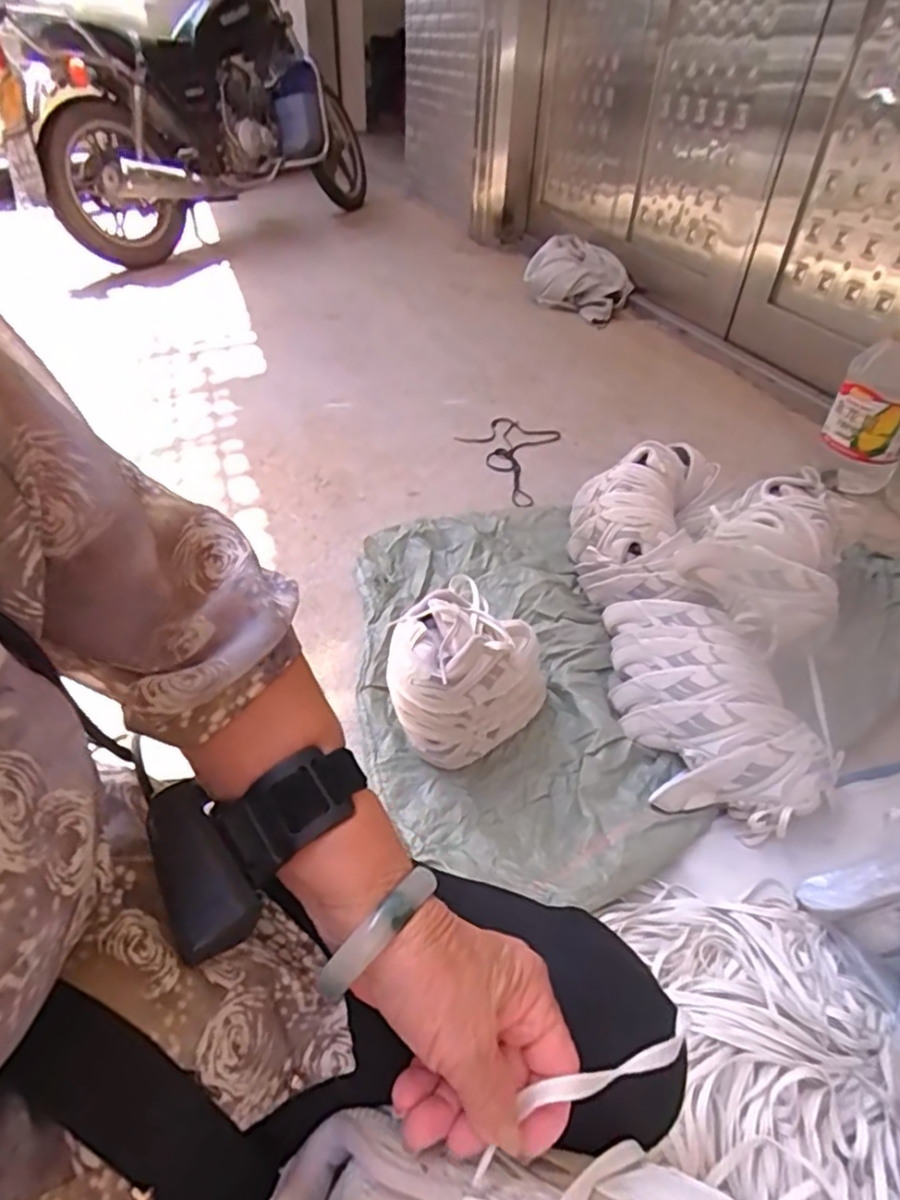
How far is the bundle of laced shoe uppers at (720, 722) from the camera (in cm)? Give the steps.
Edge pixels: (621, 601), (782, 834)
True size ≈ 37.8 cm
Size in pixels = √((782 − 621)² + (834 − 601)²) = 283 px
Focal length ≈ 640 px
Depth = focal length × true size ÷ size in pixels = 640 × 37.8 ÷ 283 = 85.5 cm
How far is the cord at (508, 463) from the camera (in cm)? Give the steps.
Edge pixels: (455, 439), (560, 433)
True size ≈ 23.6 cm
Size in pixels = √((560 − 455)² + (439 − 433)²) = 105 px
Depth = focal length × true size ÷ size in pixels = 640 × 23.6 ÷ 105 = 143.8 cm
